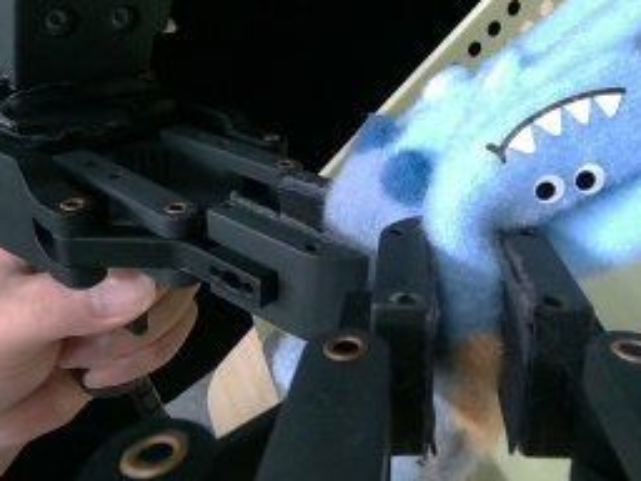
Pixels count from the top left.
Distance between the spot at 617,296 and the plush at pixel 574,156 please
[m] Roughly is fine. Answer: Best guess: 0.19 m.
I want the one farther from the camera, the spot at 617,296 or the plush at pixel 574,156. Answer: That would be the spot at 617,296.
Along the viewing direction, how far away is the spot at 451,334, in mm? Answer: Roughly 89 mm.
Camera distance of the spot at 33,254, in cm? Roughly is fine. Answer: It's 15 cm away.
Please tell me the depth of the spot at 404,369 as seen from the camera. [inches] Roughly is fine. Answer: The spot at 404,369 sits about 3 in away.
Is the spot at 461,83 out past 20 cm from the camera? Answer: Nope
